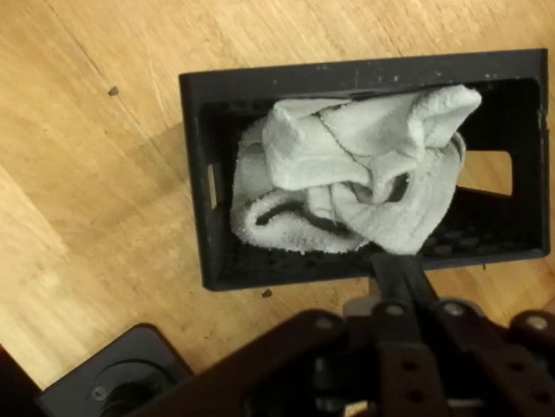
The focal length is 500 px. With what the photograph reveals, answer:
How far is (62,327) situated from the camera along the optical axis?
31.8cm

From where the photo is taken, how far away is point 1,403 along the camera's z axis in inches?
32.11

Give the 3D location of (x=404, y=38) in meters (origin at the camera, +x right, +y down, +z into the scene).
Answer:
(0.078, -0.104, 0.307)

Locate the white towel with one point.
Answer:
[343,154]

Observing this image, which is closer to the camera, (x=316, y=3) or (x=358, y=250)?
(x=358, y=250)

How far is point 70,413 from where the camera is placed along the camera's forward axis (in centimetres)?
31.4

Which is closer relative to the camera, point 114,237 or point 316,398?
point 316,398

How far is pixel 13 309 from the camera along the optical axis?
1.033 ft

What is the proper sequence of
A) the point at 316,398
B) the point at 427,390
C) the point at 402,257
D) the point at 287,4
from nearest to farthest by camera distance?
1. the point at 427,390
2. the point at 316,398
3. the point at 402,257
4. the point at 287,4

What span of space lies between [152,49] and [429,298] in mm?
233

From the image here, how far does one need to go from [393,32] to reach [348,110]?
0.141 meters

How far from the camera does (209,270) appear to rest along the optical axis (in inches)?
7.24

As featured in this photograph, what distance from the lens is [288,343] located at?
11.1cm

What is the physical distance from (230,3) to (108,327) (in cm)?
21.0

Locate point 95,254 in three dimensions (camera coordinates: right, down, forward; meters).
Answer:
(-0.110, 0.028, 0.313)

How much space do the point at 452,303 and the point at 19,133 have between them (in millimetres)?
270

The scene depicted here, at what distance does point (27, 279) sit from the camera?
0.313 metres

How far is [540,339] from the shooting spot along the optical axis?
11.1 cm
